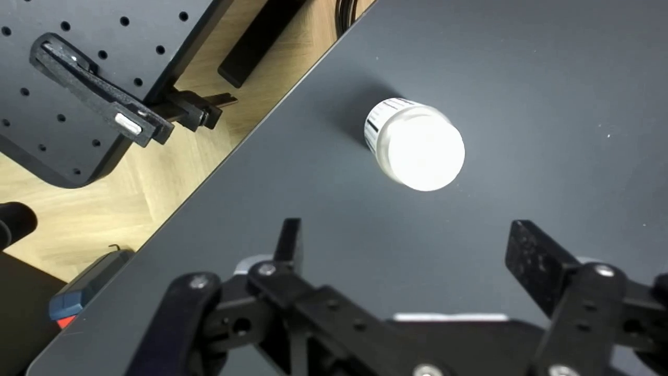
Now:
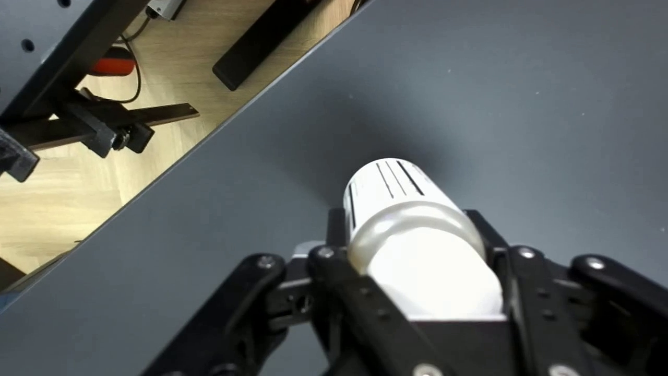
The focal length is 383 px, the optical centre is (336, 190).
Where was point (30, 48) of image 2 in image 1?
[162, 51]
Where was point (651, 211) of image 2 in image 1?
[588, 113]
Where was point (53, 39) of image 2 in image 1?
[177, 44]
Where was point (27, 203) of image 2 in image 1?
[62, 216]
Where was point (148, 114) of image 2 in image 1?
[212, 100]
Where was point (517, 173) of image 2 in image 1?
[495, 98]
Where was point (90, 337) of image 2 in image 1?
[206, 259]
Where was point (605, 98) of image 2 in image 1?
[546, 39]
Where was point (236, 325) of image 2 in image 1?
on the gripper
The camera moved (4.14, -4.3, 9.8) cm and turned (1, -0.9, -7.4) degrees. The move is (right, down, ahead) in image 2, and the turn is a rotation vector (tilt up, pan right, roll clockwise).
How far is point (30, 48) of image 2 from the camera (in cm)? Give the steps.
Match in image 1: (162, 51)
Lens distortion: small
Without the rotation = (162, 51) rotated by (-1, 0.9, 7.4) degrees = (189, 39)
Shift in x = 189 - 30 = 159 px
Pixels from centre = 189 - 336 = -147 px
Depth = (focal length * move right - pixels from centre * move ahead) / shift = (383 * 4.14 - (-147) * 9.8) / 159 = (1585.62 - (-1440.6)) / 159 = 3026.22 / 159 = 19.0 cm
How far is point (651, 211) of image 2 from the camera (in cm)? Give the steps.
Match in image 1: (588, 113)
Lens distortion: small
Without the rotation = (588, 113) rotated by (-1, 0.9, 7.4) degrees = (604, 153)
Shift in y = 153 - 211 = -58 px
Pixels from centre = 153 - 190 = -37 px
Depth = (focal length * move down - pixels from centre * move ahead) / shift = (383 * (-4.3) - (-37) * 9.8) / (-58) = (-1646.9 - (-362.6)) / (-58) = -1284.3 / (-58) = 22.1 cm
